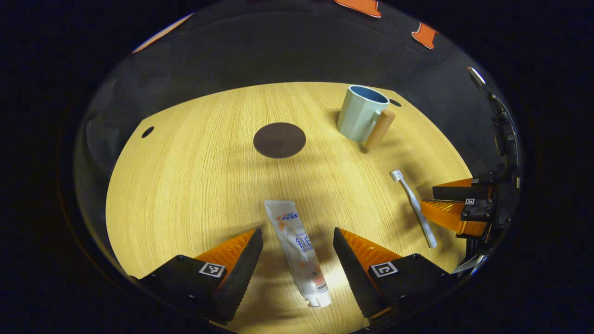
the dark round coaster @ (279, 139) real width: 8.0 cm
